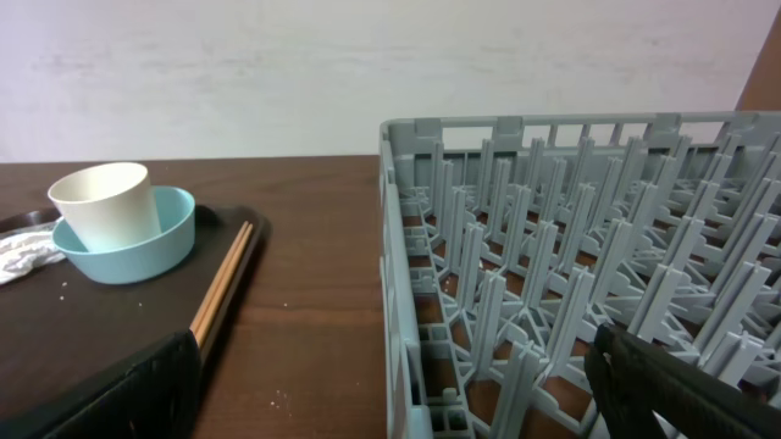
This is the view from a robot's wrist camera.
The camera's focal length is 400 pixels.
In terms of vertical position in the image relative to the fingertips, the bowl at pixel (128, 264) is further up.
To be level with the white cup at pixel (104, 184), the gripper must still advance 0.267 m.
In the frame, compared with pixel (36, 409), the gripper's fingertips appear higher.
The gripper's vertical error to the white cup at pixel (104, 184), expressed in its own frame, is 0.051 m down.
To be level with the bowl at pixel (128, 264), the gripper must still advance 0.222 m.
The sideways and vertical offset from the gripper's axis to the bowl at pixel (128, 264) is 0.227 m to the left and 0.108 m down.
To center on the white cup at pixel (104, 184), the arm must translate left.
